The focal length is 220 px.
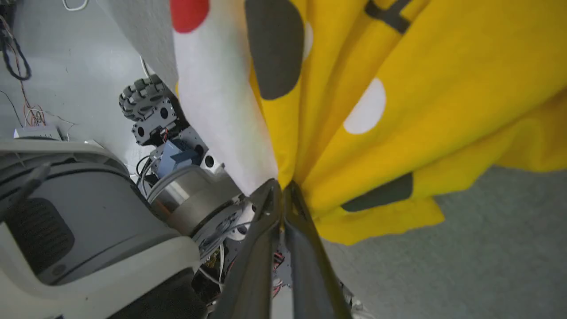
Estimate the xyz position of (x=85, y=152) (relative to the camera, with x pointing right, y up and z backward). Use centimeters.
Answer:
(-22.6, 0.8, -24.8)

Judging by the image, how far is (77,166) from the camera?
0.744ft

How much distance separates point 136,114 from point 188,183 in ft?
1.056

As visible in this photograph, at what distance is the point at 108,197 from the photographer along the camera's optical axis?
22.3 cm

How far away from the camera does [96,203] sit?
212 mm

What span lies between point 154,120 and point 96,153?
0.329 m

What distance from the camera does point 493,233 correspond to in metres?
0.088

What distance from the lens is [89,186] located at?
0.219 m

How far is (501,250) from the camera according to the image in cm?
8.8

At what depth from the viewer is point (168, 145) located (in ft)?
1.798

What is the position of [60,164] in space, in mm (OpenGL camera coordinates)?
(-231, -6, -221)

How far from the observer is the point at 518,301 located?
3.58 inches

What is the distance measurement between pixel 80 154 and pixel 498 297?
0.371m

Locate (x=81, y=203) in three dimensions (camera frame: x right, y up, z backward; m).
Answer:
(-0.190, -0.042, -0.203)

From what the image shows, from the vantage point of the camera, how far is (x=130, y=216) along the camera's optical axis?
0.732ft
